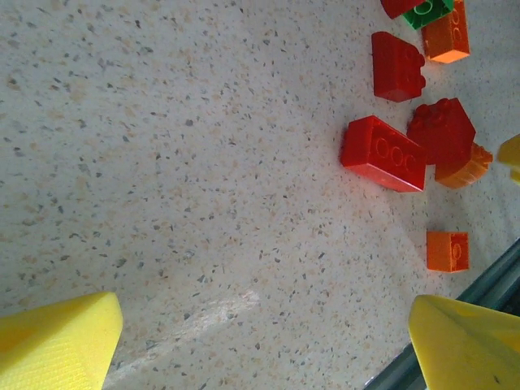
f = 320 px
Is the chunkier red brick located at (441, 131) nearer the camera than the long red brick located at (383, 153), or is it the reverse?
Answer:
long red brick
What's the camera's distance to the small orange brick located at (448, 250)? Answer in m. Just the number.
Answer:
0.250
How wide is the small orange brick located at (448, 250) where the fingers would close on it? Answer in m. Just the number.
Answer:
0.037
